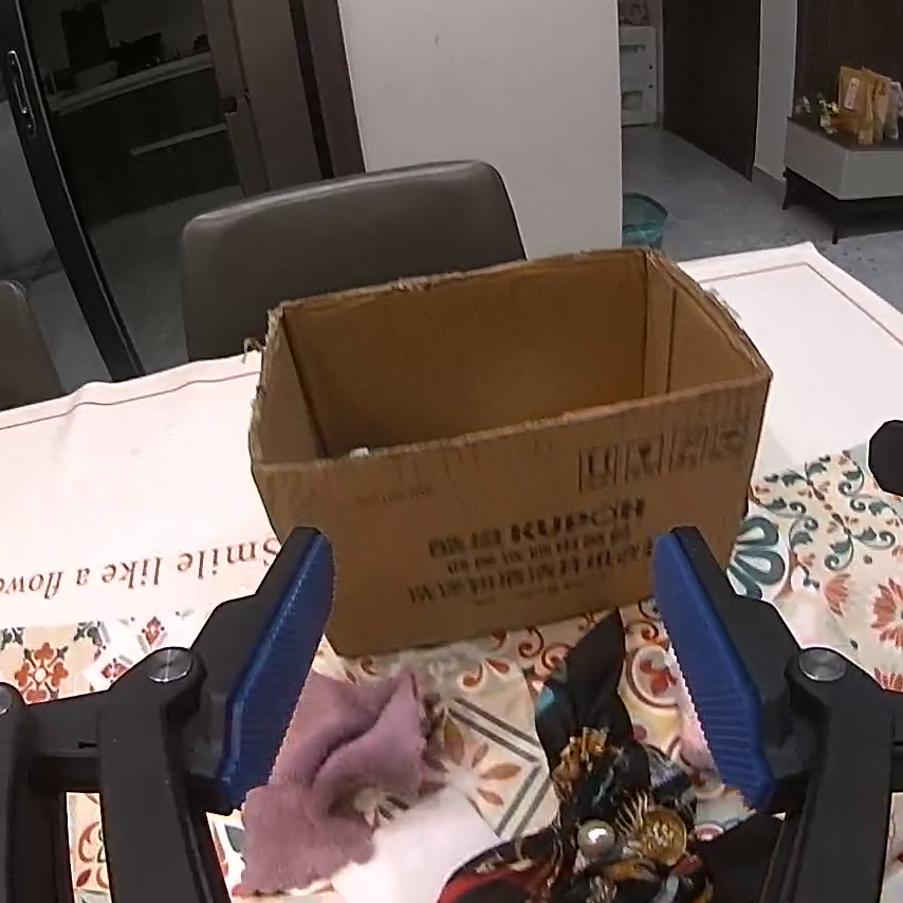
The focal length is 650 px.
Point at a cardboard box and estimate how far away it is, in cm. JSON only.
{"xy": [492, 444], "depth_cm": 25.7}
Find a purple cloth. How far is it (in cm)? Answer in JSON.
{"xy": [351, 739], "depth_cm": 25.7}
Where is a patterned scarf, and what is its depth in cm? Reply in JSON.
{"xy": [621, 864], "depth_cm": 20.2}
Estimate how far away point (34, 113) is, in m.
1.12
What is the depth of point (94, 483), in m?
0.47
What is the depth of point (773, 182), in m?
2.57
